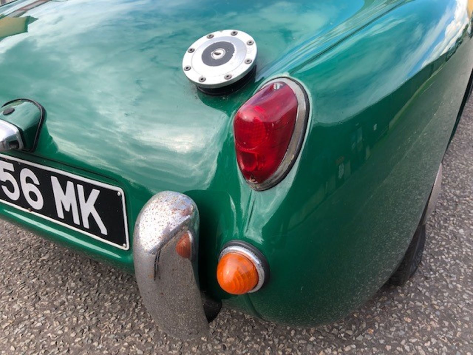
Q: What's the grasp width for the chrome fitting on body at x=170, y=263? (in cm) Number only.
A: 9.0
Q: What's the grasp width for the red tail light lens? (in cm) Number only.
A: 9.8
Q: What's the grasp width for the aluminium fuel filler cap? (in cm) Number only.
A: 11.8
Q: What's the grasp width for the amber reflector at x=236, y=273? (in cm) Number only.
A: 6.2
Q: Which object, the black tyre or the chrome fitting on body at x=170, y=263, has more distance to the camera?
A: black tyre
